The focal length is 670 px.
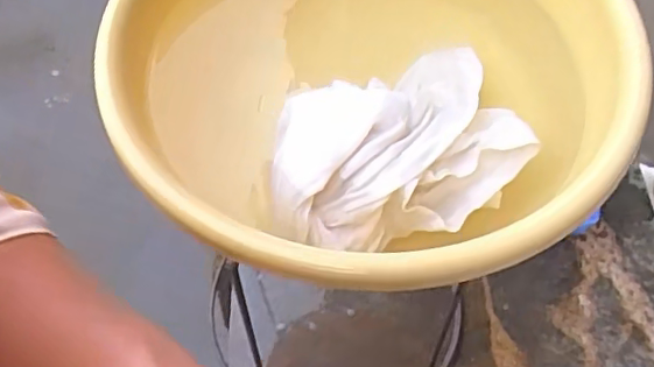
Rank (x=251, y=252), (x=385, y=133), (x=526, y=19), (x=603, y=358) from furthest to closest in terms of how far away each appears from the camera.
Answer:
(x=603, y=358) → (x=526, y=19) → (x=385, y=133) → (x=251, y=252)

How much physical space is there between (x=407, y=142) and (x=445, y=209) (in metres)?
0.06

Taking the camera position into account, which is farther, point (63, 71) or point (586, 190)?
point (63, 71)

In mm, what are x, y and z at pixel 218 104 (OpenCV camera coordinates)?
(-83, -61, 512)

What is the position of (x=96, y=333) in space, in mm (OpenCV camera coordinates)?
(-95, 62, 283)

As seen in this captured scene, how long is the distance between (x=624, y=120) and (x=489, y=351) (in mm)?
551

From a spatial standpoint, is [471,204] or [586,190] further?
[471,204]

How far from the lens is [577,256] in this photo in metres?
0.99

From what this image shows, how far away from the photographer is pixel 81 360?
281 mm

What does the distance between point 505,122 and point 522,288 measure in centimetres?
50.6

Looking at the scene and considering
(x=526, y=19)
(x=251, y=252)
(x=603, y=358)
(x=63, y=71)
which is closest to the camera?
(x=251, y=252)

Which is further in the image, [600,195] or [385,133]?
[385,133]

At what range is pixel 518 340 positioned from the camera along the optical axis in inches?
36.44

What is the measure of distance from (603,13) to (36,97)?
1412mm

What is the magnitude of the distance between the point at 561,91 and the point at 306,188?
249mm

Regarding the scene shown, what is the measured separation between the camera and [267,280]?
95.7cm

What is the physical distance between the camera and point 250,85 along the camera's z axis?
20.12 inches

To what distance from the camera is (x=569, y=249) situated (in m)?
1.00

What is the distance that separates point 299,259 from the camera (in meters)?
0.39

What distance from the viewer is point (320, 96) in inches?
19.81

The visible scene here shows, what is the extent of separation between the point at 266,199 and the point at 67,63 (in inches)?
50.49

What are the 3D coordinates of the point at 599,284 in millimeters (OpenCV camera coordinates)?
(391, 144, 971)

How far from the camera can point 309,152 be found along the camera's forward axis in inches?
18.45
